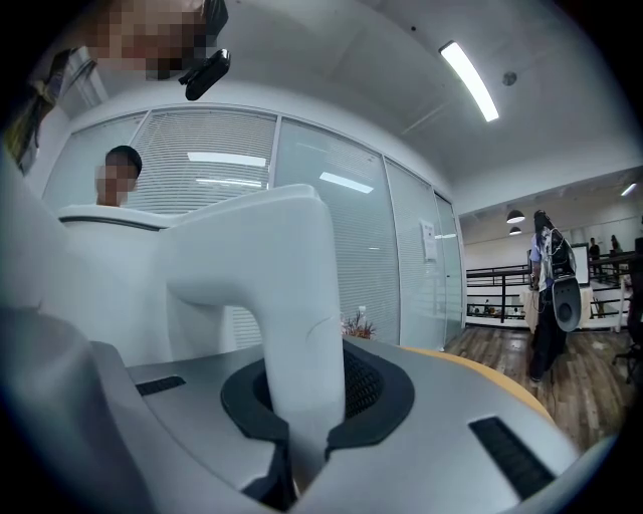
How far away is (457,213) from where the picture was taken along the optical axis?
224.5 centimetres

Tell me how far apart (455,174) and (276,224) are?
12.293 ft

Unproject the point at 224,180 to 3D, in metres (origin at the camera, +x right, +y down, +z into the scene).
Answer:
(-0.565, -0.439, 0.730)

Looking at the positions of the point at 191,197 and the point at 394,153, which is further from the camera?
the point at 394,153

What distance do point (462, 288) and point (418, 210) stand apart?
178.0 cm

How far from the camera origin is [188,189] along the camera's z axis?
637 mm

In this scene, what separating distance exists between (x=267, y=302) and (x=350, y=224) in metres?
1.059

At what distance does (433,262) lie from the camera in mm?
1581

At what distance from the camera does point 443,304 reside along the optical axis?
1.656 metres

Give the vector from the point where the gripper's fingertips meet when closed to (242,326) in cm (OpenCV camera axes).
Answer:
(-41.3, 31.7, 59.4)

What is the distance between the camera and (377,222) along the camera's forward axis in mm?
1196

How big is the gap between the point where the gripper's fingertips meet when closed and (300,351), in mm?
49

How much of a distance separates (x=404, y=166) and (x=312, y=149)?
1186 mm

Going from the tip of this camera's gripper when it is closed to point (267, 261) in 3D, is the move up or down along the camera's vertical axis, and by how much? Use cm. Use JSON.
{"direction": "up", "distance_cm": 5.1}

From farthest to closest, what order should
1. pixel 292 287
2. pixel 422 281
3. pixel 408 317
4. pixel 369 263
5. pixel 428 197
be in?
pixel 428 197 > pixel 422 281 > pixel 408 317 > pixel 369 263 > pixel 292 287

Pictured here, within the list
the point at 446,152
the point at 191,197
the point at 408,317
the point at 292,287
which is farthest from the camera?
the point at 446,152

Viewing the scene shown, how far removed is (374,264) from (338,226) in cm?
40.9

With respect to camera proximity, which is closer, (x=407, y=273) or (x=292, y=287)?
(x=292, y=287)

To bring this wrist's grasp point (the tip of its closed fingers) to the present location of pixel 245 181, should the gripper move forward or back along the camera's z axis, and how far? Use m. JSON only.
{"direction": "forward", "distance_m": 0.677}

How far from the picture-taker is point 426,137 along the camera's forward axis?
6.683 ft

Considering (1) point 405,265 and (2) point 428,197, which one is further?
(2) point 428,197

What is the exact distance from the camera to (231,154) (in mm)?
754

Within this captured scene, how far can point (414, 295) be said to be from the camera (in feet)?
4.383

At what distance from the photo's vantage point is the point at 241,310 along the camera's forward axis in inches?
27.89

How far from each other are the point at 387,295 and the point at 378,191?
0.912 metres

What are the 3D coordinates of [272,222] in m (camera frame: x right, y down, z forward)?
(-0.021, -0.014, 0.061)

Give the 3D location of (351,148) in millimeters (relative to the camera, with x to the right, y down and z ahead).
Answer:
(256, -982, 1192)
